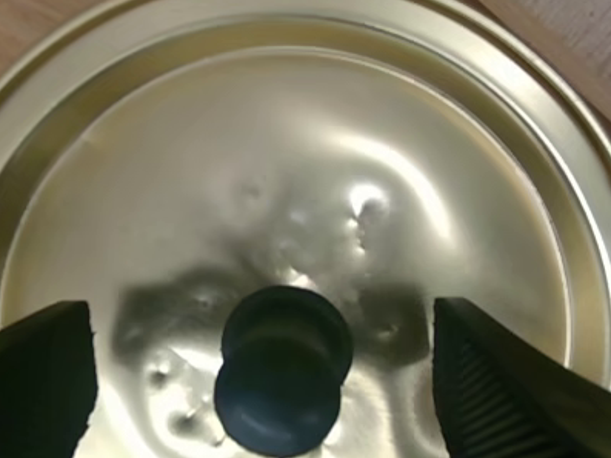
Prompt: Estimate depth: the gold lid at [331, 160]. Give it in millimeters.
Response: I'd say 133 mm.

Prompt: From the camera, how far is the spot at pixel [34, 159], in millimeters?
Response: The depth is 133 mm.

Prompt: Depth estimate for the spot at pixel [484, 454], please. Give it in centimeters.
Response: Its depth is about 9.2 cm.

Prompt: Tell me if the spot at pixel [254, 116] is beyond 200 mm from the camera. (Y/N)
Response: N.

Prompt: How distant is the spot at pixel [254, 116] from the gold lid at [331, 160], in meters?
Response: Roughly 0.020 m.

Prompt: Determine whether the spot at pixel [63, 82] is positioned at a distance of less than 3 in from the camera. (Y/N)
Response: N.

